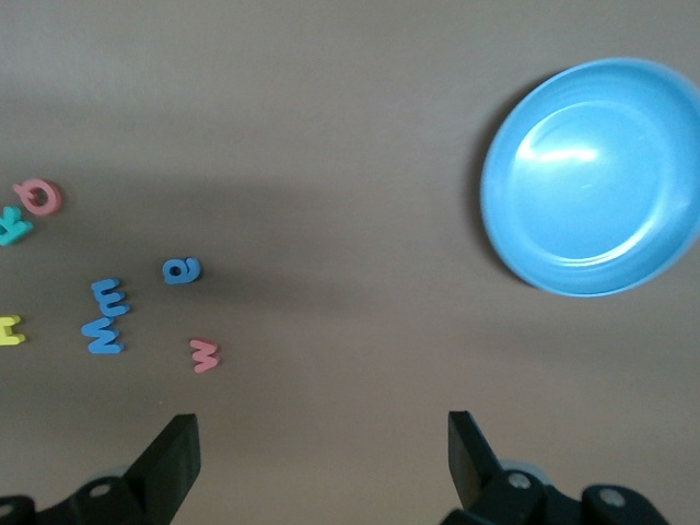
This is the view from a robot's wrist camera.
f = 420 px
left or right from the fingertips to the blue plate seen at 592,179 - Right.
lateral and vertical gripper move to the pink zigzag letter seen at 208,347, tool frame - 12.9 centimeters left / 5.2 centimeters down.
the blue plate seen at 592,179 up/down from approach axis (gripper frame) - 11.0 centimeters up.
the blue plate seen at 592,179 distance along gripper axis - 22.2 centimeters.
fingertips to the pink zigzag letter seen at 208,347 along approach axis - 25.2 centimeters.
